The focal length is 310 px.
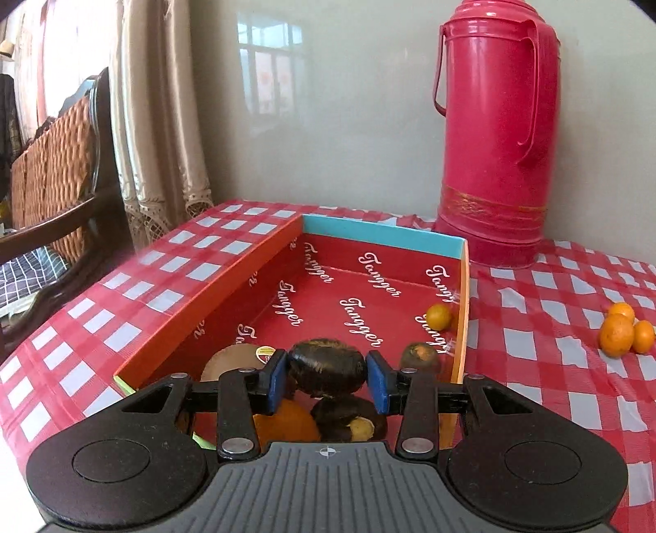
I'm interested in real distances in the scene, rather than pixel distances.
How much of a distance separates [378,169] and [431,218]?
0.116 m

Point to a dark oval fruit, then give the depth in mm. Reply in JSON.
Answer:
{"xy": [328, 366], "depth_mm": 128}

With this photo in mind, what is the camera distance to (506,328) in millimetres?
231

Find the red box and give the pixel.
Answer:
[462,287]

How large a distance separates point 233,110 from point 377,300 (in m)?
0.479

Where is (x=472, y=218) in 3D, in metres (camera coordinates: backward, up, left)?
(-0.310, 0.073, -0.161)

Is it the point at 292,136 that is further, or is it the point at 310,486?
the point at 292,136

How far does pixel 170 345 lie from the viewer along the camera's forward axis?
169 millimetres

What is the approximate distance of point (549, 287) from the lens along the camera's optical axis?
0.907ft

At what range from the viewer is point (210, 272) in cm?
32.7

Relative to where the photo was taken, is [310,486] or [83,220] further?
[83,220]

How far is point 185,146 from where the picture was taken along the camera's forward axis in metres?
0.501

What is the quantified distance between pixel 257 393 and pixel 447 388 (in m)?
0.063

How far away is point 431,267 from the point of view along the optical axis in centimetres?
27.5

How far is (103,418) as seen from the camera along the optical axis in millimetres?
59

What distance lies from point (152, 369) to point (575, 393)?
29.1 cm

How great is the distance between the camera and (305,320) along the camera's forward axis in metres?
0.253

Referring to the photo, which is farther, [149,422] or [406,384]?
[406,384]

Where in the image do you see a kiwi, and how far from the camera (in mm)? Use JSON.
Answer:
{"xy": [230, 361], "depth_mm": 162}

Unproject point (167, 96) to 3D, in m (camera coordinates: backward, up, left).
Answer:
(-0.447, 0.360, 0.308)
